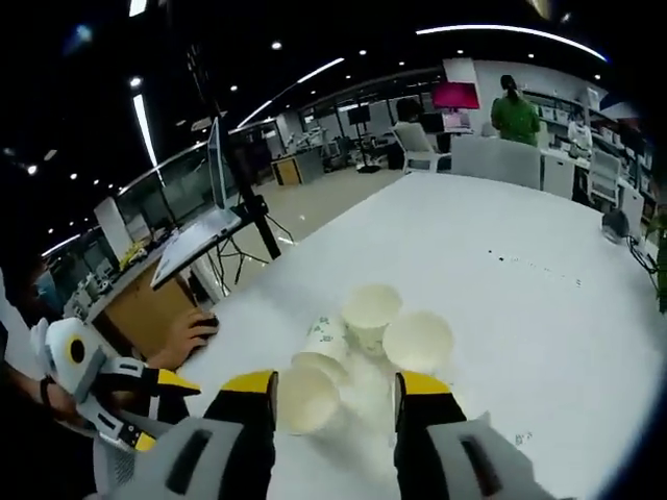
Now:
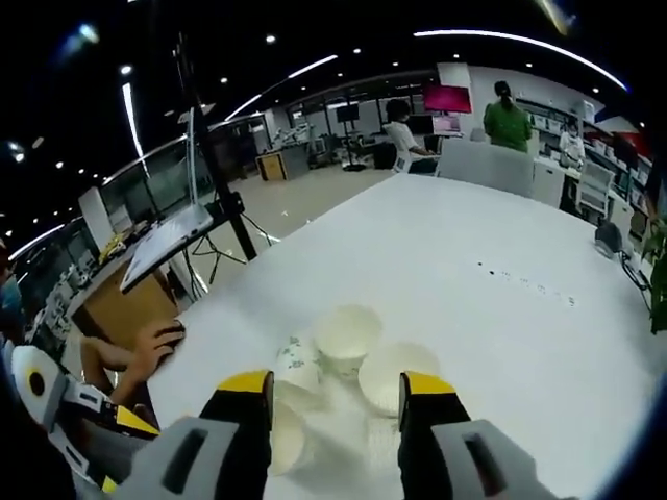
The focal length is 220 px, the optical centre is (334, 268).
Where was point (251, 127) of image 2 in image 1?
[264, 133]
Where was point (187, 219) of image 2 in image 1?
[213, 220]
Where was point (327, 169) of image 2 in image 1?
[342, 171]
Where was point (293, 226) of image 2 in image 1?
[313, 227]
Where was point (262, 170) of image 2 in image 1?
[277, 175]
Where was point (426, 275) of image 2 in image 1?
[441, 263]
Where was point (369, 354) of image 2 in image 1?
[391, 324]
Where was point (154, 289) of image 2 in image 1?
[177, 292]
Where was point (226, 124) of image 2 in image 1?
[239, 131]
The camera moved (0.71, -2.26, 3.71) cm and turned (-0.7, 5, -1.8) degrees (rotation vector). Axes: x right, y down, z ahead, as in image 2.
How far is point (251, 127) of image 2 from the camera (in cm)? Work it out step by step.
Match in image 1: (264, 133)
Lens distortion: too large to triangulate
Depth by eye ~ 427.3 cm
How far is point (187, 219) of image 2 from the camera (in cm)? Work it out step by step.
Match in image 1: (213, 220)
Lens distortion: too large to triangulate
Depth by eye ~ 46.5 cm
